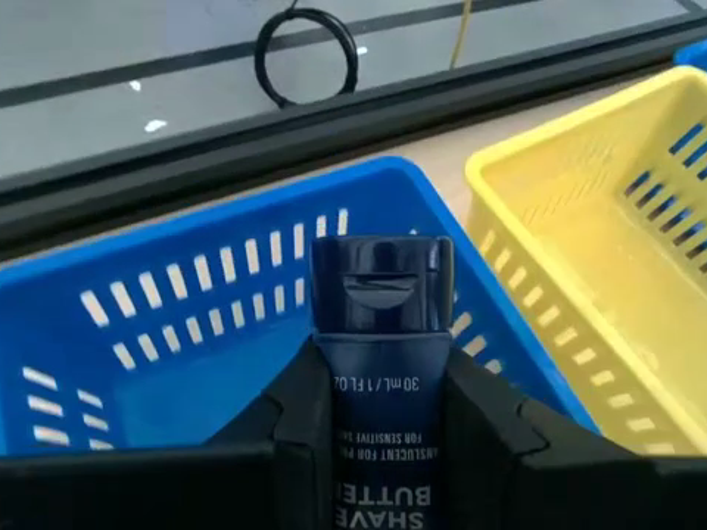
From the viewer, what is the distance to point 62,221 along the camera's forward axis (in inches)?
6.18

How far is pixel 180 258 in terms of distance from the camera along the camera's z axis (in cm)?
11.7

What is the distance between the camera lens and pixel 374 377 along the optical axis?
3.42 inches

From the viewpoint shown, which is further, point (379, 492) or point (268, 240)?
point (268, 240)

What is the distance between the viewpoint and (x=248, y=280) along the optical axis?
135 millimetres

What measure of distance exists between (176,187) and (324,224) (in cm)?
6.8

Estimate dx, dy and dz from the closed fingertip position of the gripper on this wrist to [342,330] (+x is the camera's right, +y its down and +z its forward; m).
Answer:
(-0.008, -0.009, -0.023)

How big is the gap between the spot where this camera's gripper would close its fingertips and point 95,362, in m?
0.080

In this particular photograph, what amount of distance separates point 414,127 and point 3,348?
17.0cm

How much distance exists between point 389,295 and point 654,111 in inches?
5.70

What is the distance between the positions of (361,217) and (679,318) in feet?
0.442

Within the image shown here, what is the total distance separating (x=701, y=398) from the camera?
168 mm

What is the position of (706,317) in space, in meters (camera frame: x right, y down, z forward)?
(0.134, 0.020, 0.185)

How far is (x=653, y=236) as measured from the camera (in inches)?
7.92

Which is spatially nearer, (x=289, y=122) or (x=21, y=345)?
(x=21, y=345)

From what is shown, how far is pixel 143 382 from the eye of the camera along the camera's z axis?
0.463ft

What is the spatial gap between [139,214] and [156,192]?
0.013 m

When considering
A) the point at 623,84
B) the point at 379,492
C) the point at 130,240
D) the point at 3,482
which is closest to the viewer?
the point at 3,482

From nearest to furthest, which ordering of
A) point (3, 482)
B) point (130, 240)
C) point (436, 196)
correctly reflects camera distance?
point (3, 482), point (130, 240), point (436, 196)

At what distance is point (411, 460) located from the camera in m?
0.087

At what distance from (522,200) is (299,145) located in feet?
0.279

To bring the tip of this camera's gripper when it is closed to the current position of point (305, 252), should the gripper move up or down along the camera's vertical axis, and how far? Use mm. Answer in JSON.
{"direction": "up", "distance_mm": 24}

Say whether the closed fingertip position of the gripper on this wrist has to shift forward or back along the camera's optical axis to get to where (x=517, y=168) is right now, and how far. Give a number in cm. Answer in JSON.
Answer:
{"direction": "forward", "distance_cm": 3.9}

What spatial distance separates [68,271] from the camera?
104 mm

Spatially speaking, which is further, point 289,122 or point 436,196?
point 289,122

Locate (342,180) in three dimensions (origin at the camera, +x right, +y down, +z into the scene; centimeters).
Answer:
(-0.3, -2.2, 12.3)

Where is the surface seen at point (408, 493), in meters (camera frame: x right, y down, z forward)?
(0.010, 0.042, 0.087)
